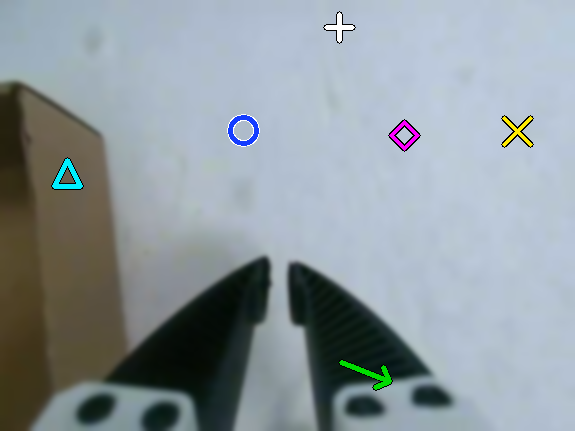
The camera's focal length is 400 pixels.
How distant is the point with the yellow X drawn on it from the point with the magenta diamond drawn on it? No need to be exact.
Looks like 5 cm.
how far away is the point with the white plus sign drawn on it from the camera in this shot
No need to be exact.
19 cm or so.
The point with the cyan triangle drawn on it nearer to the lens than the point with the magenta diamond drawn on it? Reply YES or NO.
YES
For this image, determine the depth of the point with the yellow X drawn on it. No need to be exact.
17 cm from the camera.
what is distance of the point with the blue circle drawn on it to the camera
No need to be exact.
Roughly 18 cm from the viewpoint.
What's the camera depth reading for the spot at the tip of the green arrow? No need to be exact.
Roughly 8 cm.
